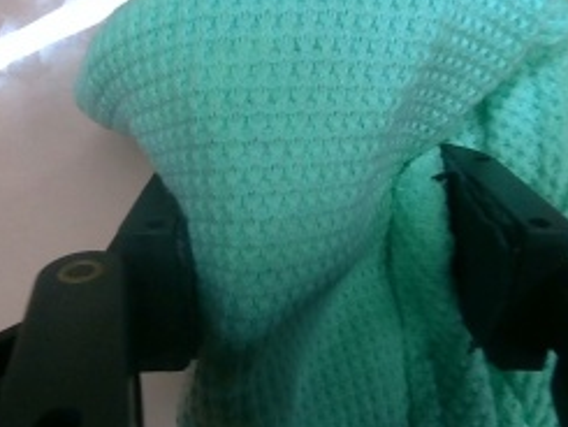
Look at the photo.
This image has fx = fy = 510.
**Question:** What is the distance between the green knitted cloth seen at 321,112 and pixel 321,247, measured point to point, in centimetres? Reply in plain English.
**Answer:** In the real scene, the green knitted cloth seen at 321,112 and pixel 321,247 are separated by 1.8 centimetres, point to point.

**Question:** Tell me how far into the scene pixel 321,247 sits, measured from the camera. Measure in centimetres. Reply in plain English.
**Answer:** From where the picture was taken, pixel 321,247 is about 6.9 centimetres away.

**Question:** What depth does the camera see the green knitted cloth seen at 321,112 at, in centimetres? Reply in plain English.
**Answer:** In this image, the depth of the green knitted cloth seen at 321,112 is roughly 6.6 centimetres.

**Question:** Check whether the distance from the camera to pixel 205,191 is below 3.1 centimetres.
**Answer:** nope

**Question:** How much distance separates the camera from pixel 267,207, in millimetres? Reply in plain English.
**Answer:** Pixel 267,207 sits 66 millimetres from the camera.

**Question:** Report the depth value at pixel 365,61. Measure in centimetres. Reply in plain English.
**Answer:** Looking through the camera, pixel 365,61 is about 6.6 centimetres away.

